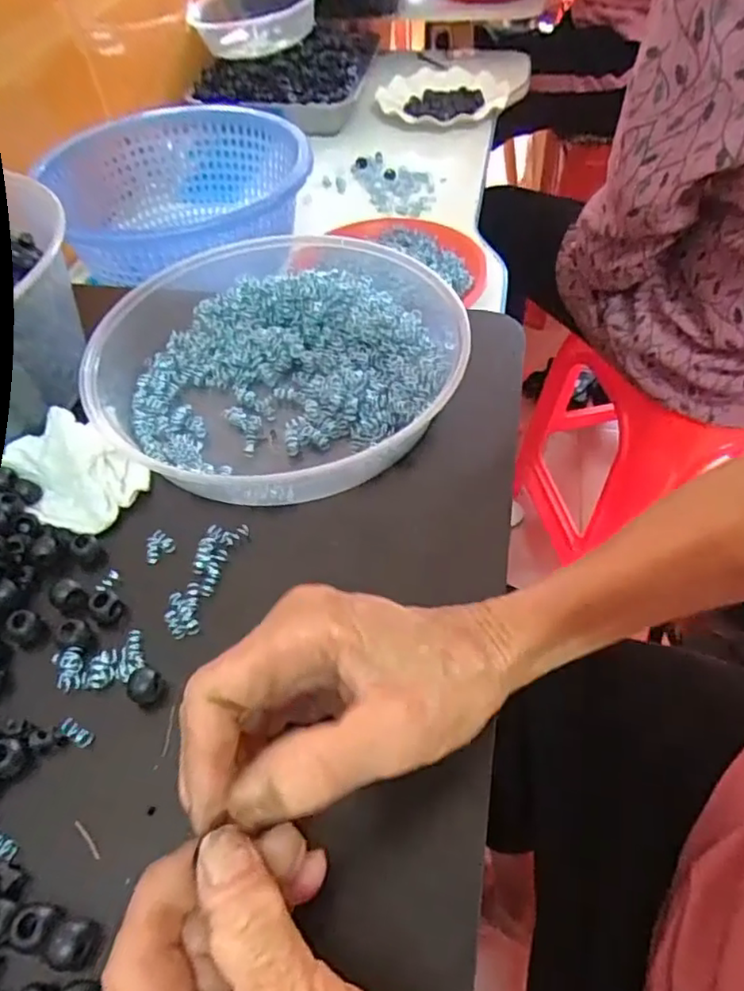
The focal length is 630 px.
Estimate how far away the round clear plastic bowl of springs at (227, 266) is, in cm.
40.1
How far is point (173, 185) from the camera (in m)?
0.613
